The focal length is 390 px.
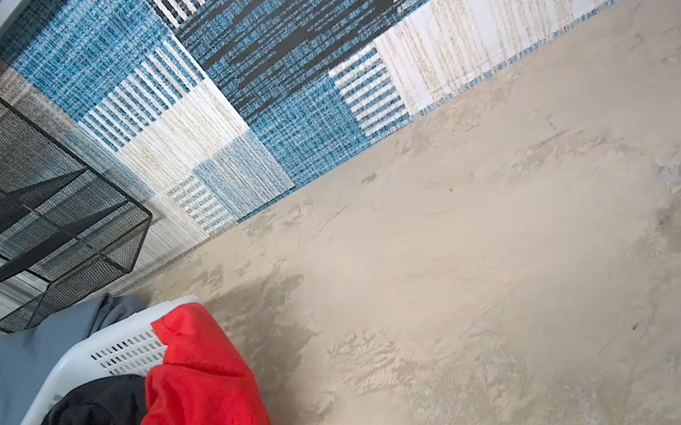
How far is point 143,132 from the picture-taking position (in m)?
0.610

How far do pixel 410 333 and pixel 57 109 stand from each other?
58.9cm

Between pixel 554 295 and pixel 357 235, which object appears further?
pixel 357 235

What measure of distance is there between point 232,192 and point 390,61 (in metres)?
0.319

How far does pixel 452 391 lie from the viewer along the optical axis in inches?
10.82

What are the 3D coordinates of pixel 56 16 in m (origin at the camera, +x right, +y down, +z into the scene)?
(-0.350, -0.223, 0.514)

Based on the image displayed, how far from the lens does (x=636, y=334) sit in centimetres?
23.4

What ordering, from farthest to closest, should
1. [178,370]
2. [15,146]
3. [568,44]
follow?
1. [15,146]
2. [568,44]
3. [178,370]

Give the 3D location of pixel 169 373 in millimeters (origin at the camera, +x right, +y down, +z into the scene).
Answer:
(-138, 123, 304)

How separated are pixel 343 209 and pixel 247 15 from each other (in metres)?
0.252

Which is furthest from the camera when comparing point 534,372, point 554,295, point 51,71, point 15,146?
point 15,146

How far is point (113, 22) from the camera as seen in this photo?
0.517 meters

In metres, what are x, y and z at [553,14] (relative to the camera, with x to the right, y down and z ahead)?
(0.258, -0.220, 0.495)

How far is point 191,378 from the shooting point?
0.980ft

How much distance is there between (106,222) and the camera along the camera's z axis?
67.7 centimetres

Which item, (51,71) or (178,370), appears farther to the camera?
(51,71)

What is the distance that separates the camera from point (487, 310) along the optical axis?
0.302 m

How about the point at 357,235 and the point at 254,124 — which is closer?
the point at 357,235

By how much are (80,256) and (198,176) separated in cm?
29.4

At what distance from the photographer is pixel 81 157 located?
0.640 metres

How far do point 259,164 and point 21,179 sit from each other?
1.311 feet

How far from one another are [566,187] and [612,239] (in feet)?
0.213

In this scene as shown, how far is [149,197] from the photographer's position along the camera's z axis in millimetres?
682
